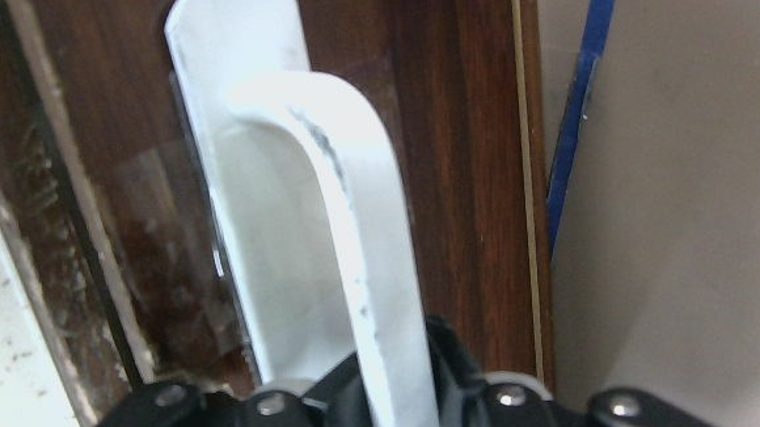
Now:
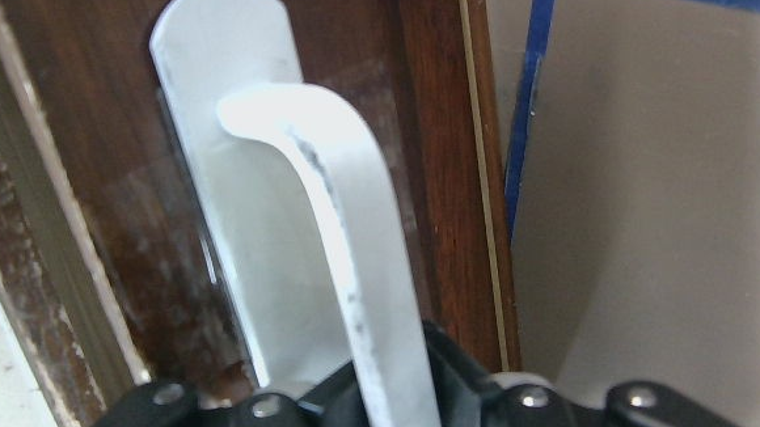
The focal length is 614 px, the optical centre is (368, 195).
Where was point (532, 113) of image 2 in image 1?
[584, 116]
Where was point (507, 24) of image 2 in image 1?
[560, 22]
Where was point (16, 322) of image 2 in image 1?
[55, 341]
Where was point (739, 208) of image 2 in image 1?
out of view
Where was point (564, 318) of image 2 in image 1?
[607, 333]
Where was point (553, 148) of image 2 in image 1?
[605, 154]
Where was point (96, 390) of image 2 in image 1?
hidden
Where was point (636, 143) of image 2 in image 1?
[701, 149]
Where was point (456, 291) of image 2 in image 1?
[498, 304]
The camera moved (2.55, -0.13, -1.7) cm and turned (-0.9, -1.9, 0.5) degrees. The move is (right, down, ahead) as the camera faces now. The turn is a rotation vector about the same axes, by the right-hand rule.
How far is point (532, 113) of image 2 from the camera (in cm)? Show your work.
Same point in image 1: (584, 116)
Lens distortion: small
Without the rotation = (584, 116) rotated by (0.9, 1.9, -0.5) degrees = (607, 103)
Parallax in x = 607 − 532 = 75 px
Pixels from centre = 607 − 368 = 239 px
Depth = (focal length × move right − pixels from centre × move ahead) ÷ parallax = (614 × 2.55 − 239 × (-1.7)) ÷ 75 = (1565.7 − (-406.3)) ÷ 75 = 1972 ÷ 75 = 26.3 cm
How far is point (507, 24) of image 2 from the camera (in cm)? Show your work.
Same point in image 1: (560, 22)
Lens distortion: small
Without the rotation = (560, 22) rotated by (0.9, 1.9, -0.5) degrees = (582, 8)
Parallax in x = 582 − 507 = 75 px
Pixels from centre = 582 − 368 = 214 px
Depth = (focal length × move right − pixels from centre × move ahead) ÷ parallax = (614 × 2.55 − 214 × (-1.7)) ÷ 75 = (1565.7 − (-363.8)) ÷ 75 = 1929.5 ÷ 75 = 25.7 cm
